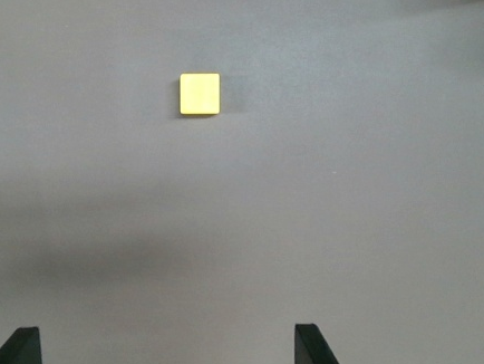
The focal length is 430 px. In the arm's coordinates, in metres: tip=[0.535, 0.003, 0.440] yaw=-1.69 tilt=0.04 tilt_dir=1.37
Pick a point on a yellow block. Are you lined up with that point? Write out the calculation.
Yellow block: pixel (197, 89)
Going straight down, the gripper lands at: (198, 182)
Offset right in the image ≈ 0.001 m
Offset up in the image ≈ 0.125 m
Image right, in the arm's axes = (cos(yaw), sin(yaw)) = (cos(-1.69), sin(-1.69)) = (-0.119, -0.993)
Image up, in the arm's axes = (-sin(yaw), cos(yaw)) = (0.993, -0.119)
Move = offset right · image right + offset up · image up = 0.001 · (-0.119, -0.993) + 0.125 · (0.993, -0.119) = (0.124, -0.016) m
Target = tip + move = (0.535, 0.003) + (0.124, -0.016) = (0.659, -0.013) m
Length of the move = √(0.124² + (-0.016)²) = 0.125 m
Lined up (within 0.02 m)? 0.125 ≥ 0.02, so no
